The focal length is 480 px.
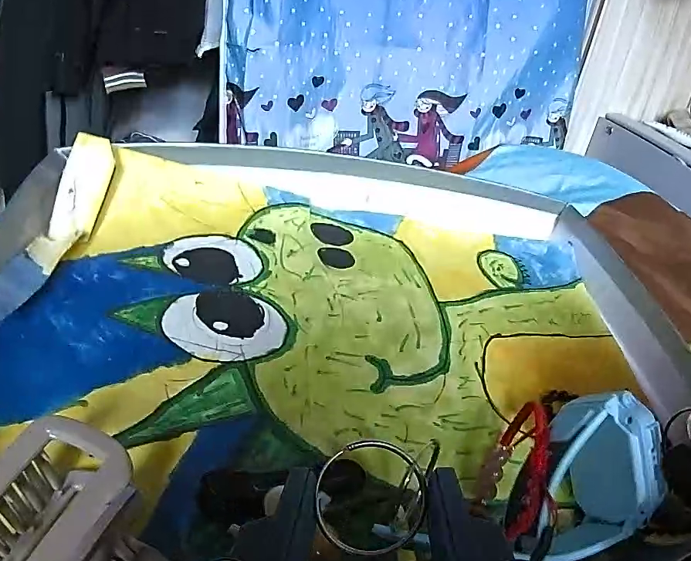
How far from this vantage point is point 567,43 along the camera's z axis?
2.399 feet

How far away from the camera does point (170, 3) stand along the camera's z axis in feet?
2.23

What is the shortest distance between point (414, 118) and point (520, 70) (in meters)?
0.21

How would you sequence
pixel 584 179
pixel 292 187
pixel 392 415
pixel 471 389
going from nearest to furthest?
pixel 392 415, pixel 471 389, pixel 292 187, pixel 584 179

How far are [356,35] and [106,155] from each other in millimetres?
618

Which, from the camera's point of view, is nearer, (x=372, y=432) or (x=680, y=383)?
(x=372, y=432)

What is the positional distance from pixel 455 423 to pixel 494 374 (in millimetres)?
41

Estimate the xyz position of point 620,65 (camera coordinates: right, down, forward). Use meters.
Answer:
(0.588, -0.506, 0.847)

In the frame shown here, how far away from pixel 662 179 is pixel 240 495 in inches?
36.04

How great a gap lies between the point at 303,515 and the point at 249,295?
0.14 metres

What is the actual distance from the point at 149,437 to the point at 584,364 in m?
0.22

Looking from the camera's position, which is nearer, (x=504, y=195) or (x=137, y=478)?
(x=137, y=478)

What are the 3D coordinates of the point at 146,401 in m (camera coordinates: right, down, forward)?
(-0.074, 0.042, 0.161)

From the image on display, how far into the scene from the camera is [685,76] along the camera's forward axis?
2.816ft

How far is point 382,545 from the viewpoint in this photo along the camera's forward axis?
0.429ft

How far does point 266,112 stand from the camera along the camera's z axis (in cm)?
73.4

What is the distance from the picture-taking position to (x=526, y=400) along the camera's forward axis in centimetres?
20.6

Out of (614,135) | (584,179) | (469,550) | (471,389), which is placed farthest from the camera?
(614,135)

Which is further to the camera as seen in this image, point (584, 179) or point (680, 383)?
point (584, 179)

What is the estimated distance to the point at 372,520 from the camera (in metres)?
0.14

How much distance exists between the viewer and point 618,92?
885mm

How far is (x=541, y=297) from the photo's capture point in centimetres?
27.9

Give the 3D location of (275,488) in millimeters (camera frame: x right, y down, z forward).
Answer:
(-23, 64, 137)
